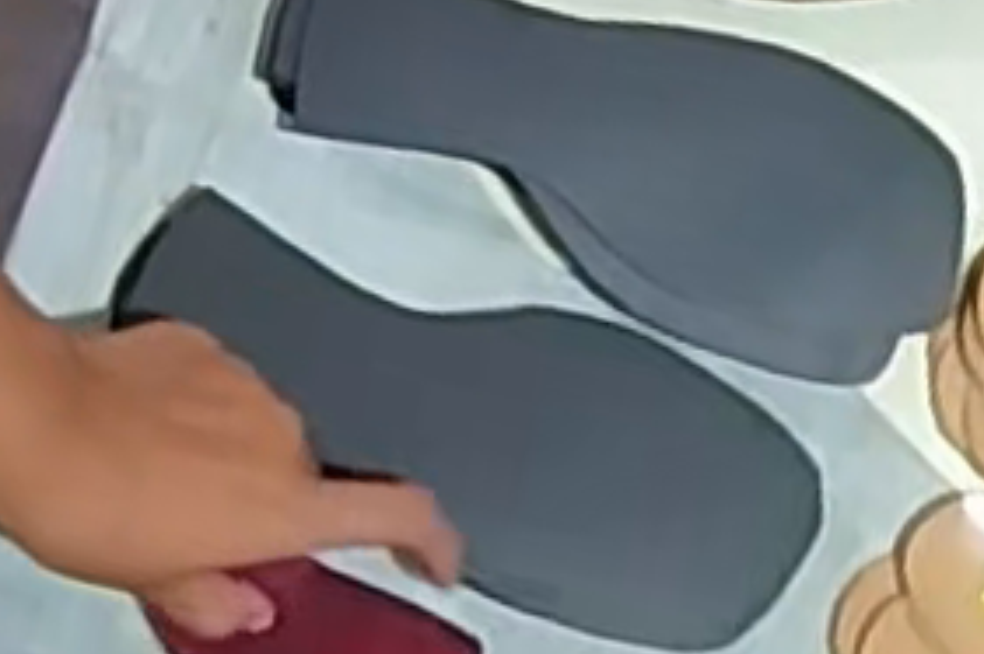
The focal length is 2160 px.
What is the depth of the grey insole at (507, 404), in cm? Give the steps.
Edges: (130, 256), (790, 583)
Actual size ≈ 22.5 cm
Size in pixels = √((790 − 130)² + (583 − 256)²) = 737 px
Depth = focal length × actual size / size in pixels = 2160 × 22.5 / 737 = 65.9 cm
